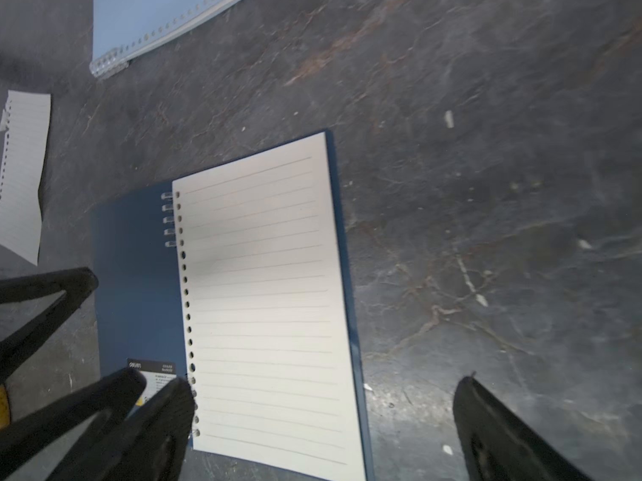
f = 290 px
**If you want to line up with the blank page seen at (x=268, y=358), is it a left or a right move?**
left

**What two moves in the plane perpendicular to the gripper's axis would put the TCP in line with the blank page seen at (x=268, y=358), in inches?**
left by 2 inches and down by 3 inches

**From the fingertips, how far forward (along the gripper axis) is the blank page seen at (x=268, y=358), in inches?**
roughly 3 inches

